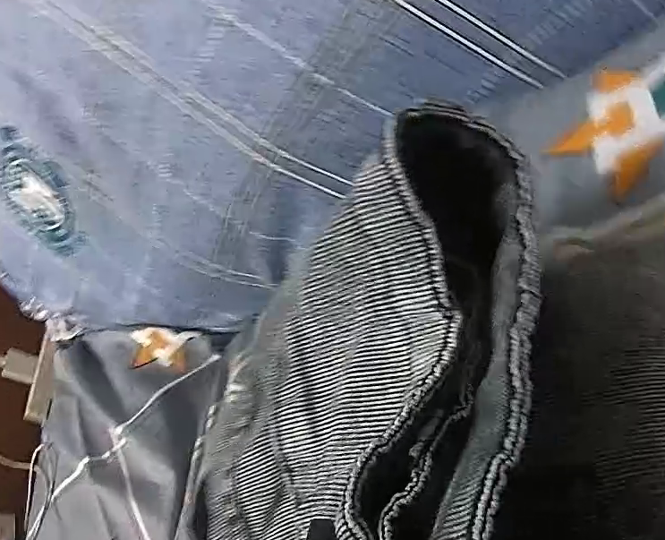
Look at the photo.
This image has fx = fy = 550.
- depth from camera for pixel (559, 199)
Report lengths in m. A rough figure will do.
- About 0.22 metres from the camera.
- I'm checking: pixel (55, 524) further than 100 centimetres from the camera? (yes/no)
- no
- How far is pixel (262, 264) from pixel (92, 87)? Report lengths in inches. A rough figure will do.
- approx 8 inches
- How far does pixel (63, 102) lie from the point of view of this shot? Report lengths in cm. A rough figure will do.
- I'd estimate 41 centimetres.
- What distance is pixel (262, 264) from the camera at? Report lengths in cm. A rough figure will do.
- Around 48 centimetres.
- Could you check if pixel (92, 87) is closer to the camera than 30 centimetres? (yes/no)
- no
